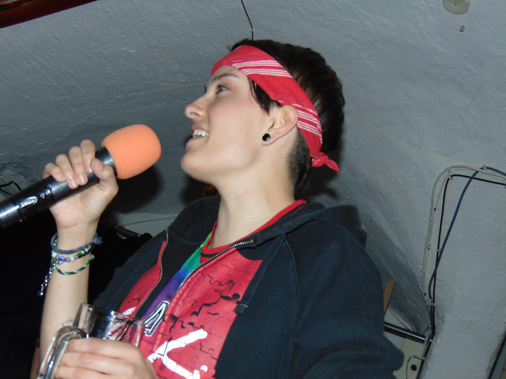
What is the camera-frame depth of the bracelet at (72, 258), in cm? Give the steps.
Edges: (56, 232), (40, 296)
True size across the view ≈ 8.8 cm
Size in the image = √((56 − 40)² + (296 − 232)²) = 66 px
Focal length ≈ 880 px
Depth = focal length × true size ÷ size in the image = 880 × 8.8 ÷ 66 = 117.3 cm
